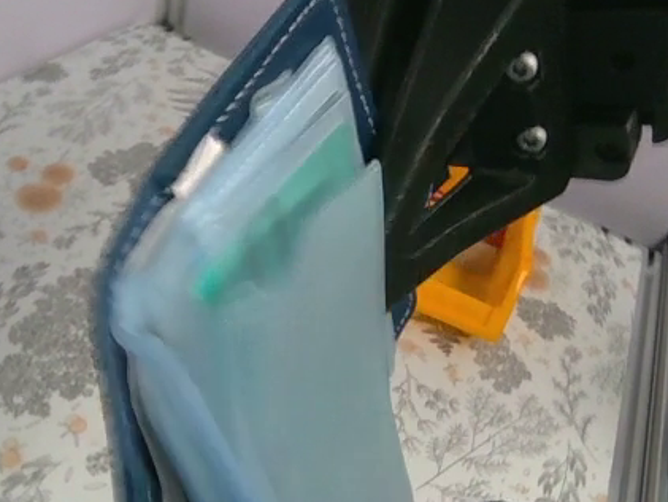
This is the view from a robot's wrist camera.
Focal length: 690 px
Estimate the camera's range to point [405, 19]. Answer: 16.8 cm
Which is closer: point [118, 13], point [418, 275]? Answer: point [418, 275]
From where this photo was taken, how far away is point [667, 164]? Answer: 83.4 cm
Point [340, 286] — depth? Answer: 13.4 cm
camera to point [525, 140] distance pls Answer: 17.3 cm
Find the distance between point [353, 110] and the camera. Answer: 14.2 cm
